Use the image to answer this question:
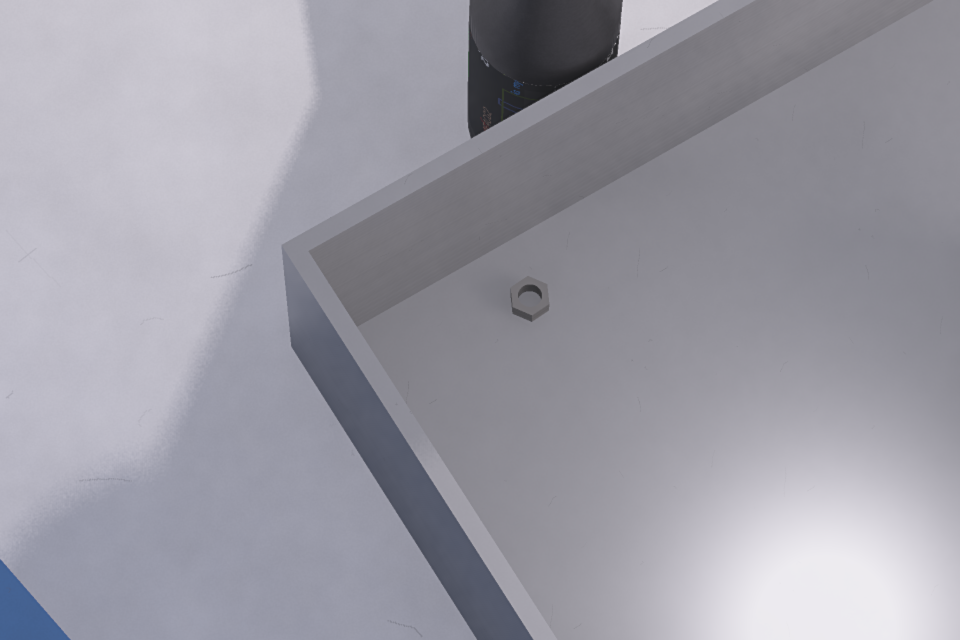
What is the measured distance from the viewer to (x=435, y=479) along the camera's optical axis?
5.374 feet

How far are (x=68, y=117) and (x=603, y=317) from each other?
255 mm

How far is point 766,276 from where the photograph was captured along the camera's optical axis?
5.890 ft

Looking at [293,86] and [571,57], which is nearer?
[571,57]

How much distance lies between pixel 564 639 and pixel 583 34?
0.845 ft

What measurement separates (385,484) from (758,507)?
0.160 metres

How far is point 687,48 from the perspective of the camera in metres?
1.717

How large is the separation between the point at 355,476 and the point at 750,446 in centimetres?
17.1

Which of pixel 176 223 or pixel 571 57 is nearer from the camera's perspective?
pixel 571 57

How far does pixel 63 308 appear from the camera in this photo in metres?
1.790

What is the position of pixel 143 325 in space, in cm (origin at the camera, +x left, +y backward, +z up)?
(14.7, -178.8, -0.2)

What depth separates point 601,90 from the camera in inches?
67.04

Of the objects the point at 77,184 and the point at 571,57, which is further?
the point at 77,184

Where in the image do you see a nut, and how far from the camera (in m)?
(532, 287), 1.787 m

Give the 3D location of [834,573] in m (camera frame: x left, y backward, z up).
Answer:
(-0.151, -1.748, -0.108)

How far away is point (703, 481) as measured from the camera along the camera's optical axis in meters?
1.762

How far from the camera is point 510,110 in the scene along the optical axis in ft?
5.721

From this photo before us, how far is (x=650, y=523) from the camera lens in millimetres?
1755
